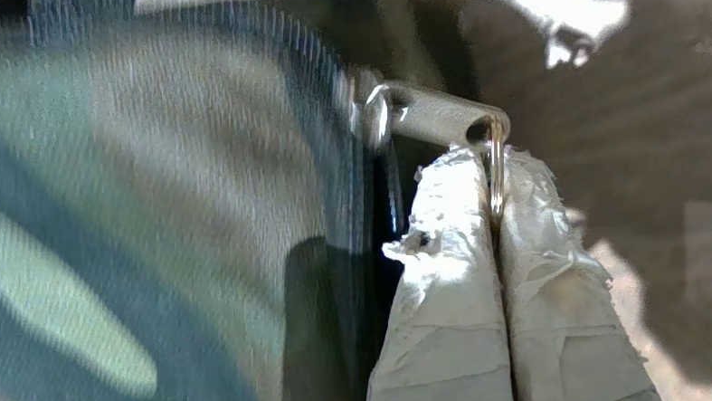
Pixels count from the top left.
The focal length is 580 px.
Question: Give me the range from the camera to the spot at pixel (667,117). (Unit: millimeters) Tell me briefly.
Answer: The distance between the lens and the spot at pixel (667,117) is 240mm.

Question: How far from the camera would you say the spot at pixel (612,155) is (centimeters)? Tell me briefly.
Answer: The distance from the camera to the spot at pixel (612,155) is 25.4cm.

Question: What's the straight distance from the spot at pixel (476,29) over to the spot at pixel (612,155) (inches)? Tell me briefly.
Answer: The spot at pixel (476,29) and the spot at pixel (612,155) are 3.3in apart.

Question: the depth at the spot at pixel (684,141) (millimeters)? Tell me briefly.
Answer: Looking through the camera, the spot at pixel (684,141) is about 241mm away.

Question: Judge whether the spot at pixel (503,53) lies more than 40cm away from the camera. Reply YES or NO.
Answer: NO

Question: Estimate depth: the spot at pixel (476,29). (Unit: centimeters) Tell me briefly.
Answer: In camera coordinates, the spot at pixel (476,29) has a depth of 25.7cm.

